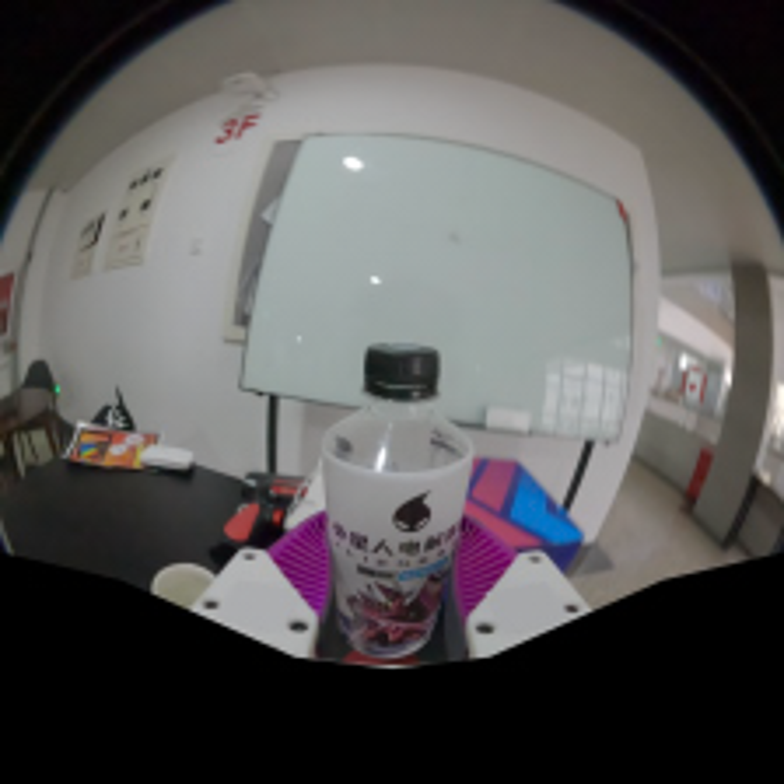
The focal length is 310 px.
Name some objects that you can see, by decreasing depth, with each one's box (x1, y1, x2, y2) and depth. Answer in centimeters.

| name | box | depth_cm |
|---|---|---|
| white eraser | [486, 406, 532, 434] | 78.7 |
| glass whiteboard | [242, 136, 630, 441] | 77.2 |
| blue and pink box | [466, 458, 584, 570] | 44.8 |
| red and black tool | [224, 476, 304, 550] | 39.4 |
| white cup | [150, 564, 214, 609] | 20.8 |

